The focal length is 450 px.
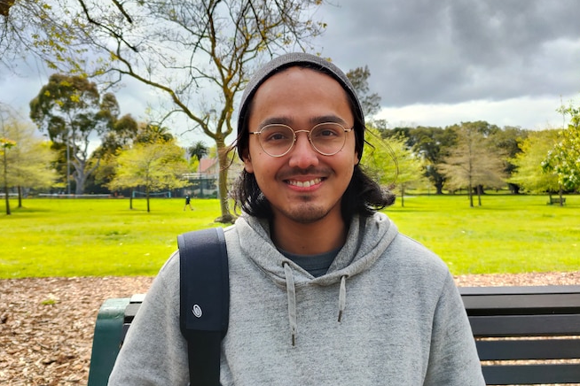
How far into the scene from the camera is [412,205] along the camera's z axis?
1244 inches

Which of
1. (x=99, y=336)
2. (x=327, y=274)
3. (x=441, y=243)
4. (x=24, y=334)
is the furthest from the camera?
(x=441, y=243)

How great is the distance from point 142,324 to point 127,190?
28062 millimetres

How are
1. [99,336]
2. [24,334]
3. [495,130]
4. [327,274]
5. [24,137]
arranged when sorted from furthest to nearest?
1. [495,130]
2. [24,137]
3. [24,334]
4. [99,336]
5. [327,274]

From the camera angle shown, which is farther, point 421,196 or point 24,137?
point 421,196

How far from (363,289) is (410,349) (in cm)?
17

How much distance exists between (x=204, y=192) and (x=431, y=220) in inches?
516

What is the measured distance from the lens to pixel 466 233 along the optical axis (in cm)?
1682

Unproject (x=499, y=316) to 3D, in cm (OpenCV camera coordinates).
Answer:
(71, 42, 156)

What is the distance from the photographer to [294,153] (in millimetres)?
1085

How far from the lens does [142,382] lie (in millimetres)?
1039

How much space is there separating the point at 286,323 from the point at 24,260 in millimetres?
11324

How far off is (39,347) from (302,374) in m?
3.96

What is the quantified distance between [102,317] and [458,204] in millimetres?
32402

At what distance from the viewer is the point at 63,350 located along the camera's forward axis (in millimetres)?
3981

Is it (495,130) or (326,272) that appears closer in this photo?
(326,272)

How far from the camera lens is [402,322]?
1.08 m

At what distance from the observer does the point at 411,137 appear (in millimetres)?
37239

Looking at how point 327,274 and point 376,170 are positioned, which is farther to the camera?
point 376,170

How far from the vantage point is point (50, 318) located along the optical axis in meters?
4.95

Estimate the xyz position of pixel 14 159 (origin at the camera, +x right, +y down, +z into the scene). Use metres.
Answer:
(-11.47, -1.39, 18.24)

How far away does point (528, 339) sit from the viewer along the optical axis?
1.61 metres

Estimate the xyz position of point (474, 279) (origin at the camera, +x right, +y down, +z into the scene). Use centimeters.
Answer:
(309, 146, 772)
